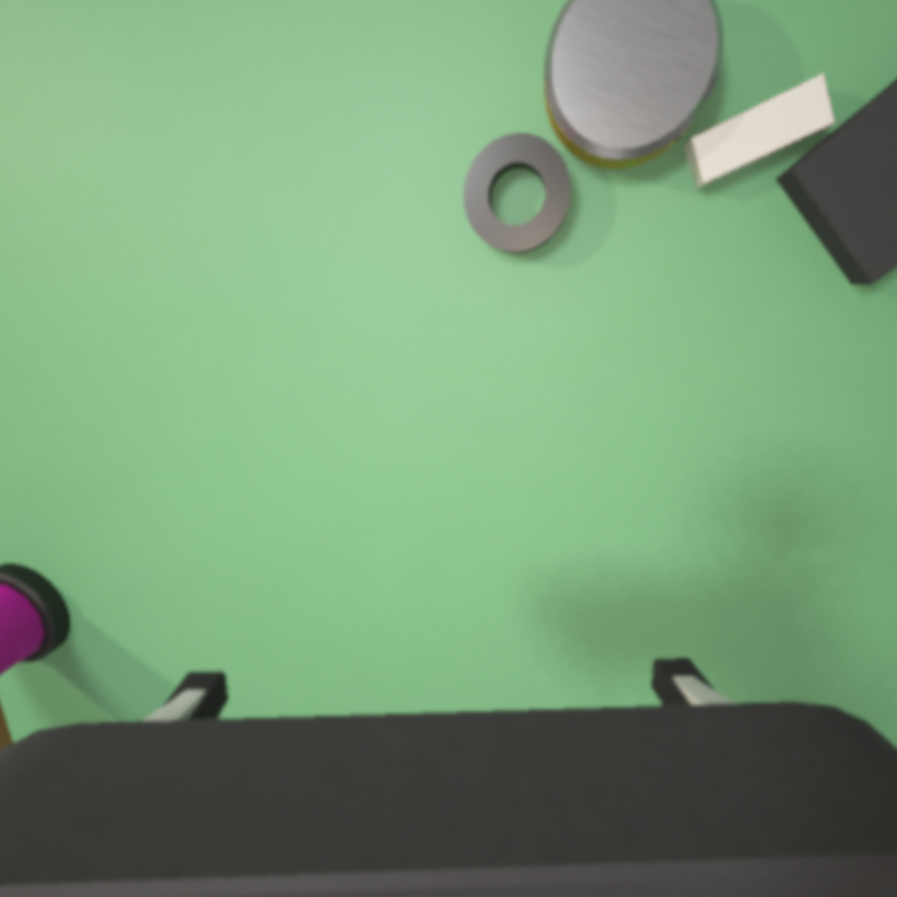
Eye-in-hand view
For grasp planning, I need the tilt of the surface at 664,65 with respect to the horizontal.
about 0 deg

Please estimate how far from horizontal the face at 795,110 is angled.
about 0 deg

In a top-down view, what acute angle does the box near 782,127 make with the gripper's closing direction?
about 23 deg

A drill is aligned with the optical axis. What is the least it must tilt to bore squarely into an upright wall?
about 72 deg

